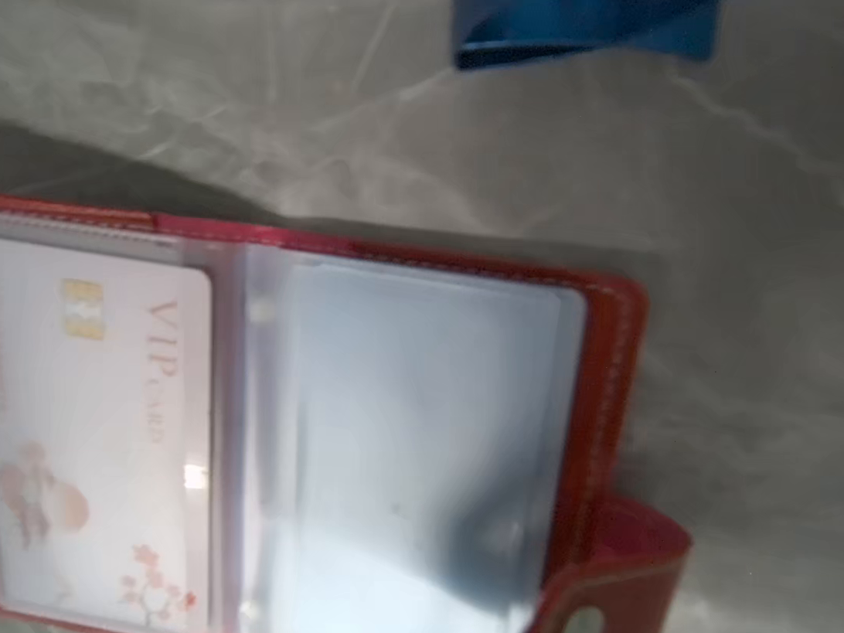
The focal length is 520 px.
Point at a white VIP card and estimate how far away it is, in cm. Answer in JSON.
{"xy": [83, 342], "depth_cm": 11.0}
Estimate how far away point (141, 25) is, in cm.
11.1
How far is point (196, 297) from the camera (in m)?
0.10
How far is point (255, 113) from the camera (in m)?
0.11
